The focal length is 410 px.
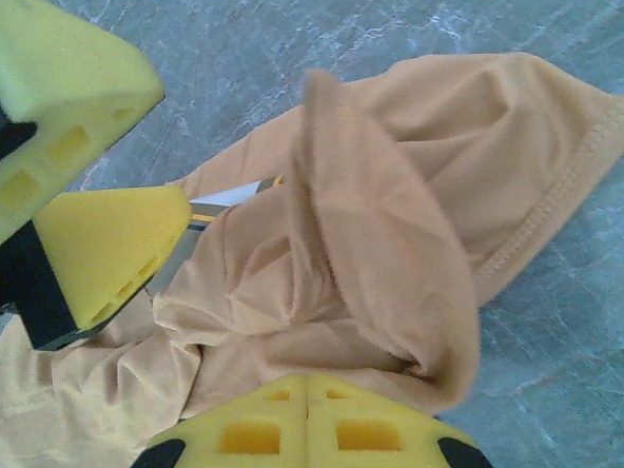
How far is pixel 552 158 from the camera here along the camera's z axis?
0.160m

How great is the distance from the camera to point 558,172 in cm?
16.0

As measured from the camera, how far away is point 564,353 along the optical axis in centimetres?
17.0

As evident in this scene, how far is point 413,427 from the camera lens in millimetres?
68

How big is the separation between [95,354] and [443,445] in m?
0.275

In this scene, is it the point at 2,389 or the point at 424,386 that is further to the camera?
the point at 2,389

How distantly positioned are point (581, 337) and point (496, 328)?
3.2 cm

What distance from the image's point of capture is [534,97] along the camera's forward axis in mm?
161

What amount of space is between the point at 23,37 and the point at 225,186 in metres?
0.171

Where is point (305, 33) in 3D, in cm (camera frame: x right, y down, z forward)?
(-0.4, -11.3, 23.2)

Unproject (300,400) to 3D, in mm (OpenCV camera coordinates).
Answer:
(-2, 32, 78)

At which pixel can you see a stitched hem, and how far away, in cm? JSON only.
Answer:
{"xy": [559, 199], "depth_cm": 16.0}

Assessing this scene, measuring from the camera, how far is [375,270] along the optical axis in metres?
0.168

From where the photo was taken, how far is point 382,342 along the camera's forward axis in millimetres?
172

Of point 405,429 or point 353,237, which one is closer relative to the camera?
point 405,429

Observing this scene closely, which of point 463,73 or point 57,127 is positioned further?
point 463,73

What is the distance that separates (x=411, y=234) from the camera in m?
0.161

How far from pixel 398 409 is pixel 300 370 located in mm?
119
